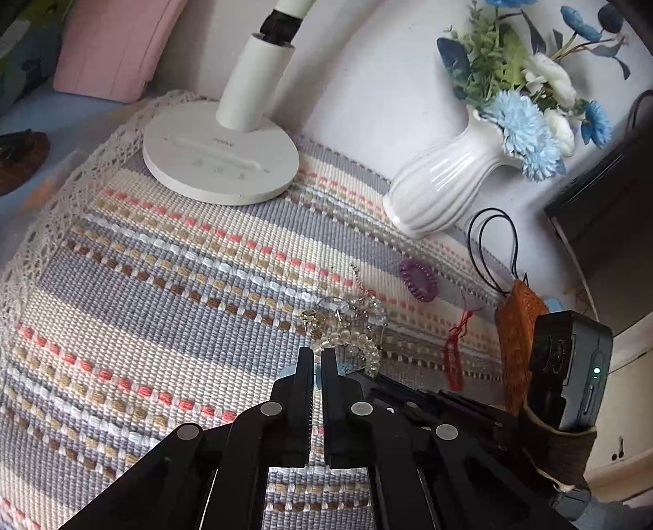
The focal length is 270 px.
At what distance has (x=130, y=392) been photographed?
10.7cm

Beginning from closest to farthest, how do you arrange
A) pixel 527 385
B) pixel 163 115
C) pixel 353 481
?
pixel 353 481 < pixel 163 115 < pixel 527 385

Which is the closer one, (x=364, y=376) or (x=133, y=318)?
(x=133, y=318)

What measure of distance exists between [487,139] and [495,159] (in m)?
0.026

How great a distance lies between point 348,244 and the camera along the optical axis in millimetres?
260

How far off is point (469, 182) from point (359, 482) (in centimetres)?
29.2

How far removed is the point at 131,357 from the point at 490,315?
43.0cm

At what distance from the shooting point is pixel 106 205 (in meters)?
0.150

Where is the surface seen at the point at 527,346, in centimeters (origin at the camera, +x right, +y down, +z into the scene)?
(25.7, 9.8, 26.0)

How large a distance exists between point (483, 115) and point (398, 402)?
0.251 metres

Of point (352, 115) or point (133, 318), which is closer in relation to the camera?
point (133, 318)

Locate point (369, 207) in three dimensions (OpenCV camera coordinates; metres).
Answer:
(0.052, -0.069, 0.314)

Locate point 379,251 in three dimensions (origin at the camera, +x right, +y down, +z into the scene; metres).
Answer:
(0.055, -0.014, 0.279)

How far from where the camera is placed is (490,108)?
180mm

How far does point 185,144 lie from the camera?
19.9 centimetres

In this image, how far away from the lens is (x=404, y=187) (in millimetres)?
286

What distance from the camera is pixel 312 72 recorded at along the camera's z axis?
26.4cm

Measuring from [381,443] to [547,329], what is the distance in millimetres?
153

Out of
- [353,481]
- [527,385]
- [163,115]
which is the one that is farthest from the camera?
[527,385]

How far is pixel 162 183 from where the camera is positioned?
0.597 ft

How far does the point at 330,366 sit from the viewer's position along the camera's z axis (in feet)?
0.330

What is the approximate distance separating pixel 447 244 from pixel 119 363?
1.336 ft

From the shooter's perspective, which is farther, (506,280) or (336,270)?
(506,280)
